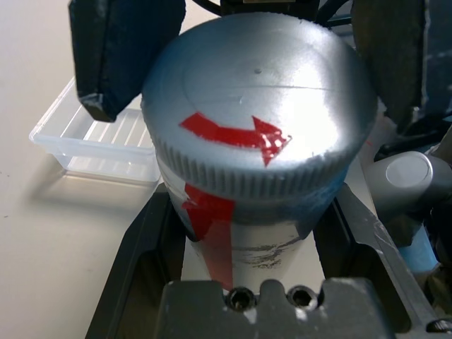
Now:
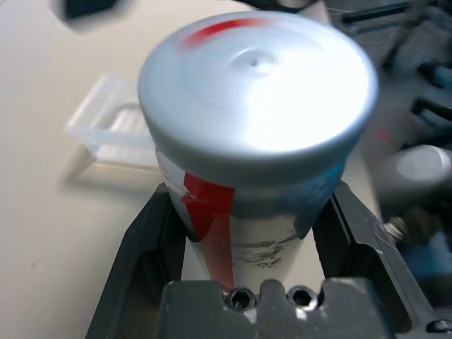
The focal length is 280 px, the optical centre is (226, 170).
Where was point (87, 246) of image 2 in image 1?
[56, 272]
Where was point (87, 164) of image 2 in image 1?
[57, 177]
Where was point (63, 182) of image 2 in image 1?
[29, 198]
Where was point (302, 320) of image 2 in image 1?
on the gripper
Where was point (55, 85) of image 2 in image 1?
[21, 88]
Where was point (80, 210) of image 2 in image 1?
[48, 230]
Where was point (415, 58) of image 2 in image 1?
hidden
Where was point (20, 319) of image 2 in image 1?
out of view
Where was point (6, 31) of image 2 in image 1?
out of view
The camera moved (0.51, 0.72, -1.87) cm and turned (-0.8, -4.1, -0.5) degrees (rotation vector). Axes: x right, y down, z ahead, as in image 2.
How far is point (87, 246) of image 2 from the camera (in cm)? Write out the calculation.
Same point in image 1: (56, 272)
Lens distortion: small
Corrected for the turn = (56, 272) rotated by (0.8, 4.1, 0.5) degrees = (82, 262)
Disparity in y = 262 - 246 = 16 px
Pixels from centre = 262 - 170 = 92 px
Depth = (focal length · move down - pixels from centre · move ahead) / disparity = (280 · 0.72 - 92 · (-1.87)) / 16 = (201.6 - (-172.04)) / 16 = 373.64 / 16 = 23.4 cm
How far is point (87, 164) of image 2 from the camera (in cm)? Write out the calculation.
Same point in image 1: (57, 177)
Lens distortion: small
Corrected for the turn = (57, 177) rotated by (0.8, 4.1, 0.5) degrees = (83, 172)
Disparity in y = 172 - 164 = 8 px, too small to triangulate
Estimated depth ≈ 27.4 cm
